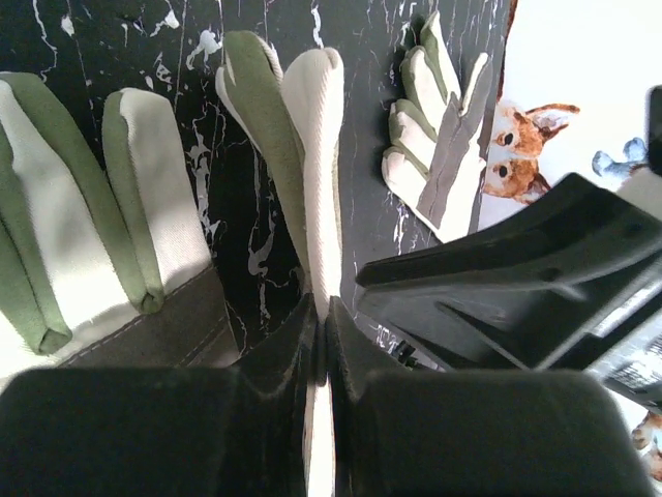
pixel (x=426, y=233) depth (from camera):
17.1 inches
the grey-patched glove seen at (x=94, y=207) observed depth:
5.5 inches
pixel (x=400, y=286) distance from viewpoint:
7.2 inches
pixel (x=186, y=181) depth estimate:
6.8 inches
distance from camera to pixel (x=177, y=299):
7.1 inches
